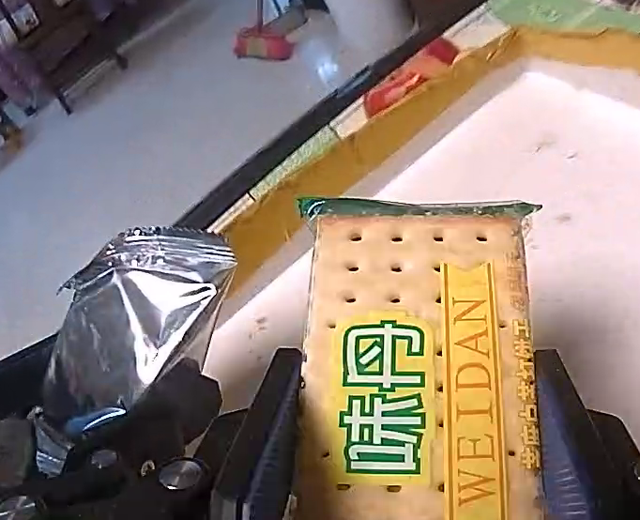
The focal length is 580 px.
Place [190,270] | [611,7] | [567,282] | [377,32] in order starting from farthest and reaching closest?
[377,32]
[611,7]
[567,282]
[190,270]

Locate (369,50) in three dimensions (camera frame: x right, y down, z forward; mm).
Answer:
(159, -728, 1916)

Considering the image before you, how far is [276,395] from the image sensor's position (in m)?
0.104

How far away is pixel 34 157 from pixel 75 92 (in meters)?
0.506

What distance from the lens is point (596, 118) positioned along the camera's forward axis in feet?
0.838

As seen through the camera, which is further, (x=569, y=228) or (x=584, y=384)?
(x=569, y=228)

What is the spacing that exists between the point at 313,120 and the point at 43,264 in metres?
1.886

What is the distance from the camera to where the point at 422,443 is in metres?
0.104

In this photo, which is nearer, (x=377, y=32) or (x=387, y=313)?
(x=387, y=313)

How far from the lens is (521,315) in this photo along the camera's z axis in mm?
112

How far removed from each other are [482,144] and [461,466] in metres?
0.211

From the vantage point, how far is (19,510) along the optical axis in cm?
7.2

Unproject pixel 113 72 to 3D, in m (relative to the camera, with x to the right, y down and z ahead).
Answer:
(-1.181, -1.003, 2.958)

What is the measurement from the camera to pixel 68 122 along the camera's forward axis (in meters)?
2.744

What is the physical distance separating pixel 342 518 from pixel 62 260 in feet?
6.574

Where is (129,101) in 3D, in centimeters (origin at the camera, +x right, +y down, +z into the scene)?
(-92.2, -72.2, 256.4)

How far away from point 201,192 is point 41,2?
5.643 ft

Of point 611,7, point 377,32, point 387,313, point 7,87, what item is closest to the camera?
point 387,313

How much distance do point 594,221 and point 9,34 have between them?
10.194 ft

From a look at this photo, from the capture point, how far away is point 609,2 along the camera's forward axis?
317 mm

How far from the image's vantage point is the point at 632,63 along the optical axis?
0.233 m

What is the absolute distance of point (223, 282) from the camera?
0.541 ft

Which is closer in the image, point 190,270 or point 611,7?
point 190,270
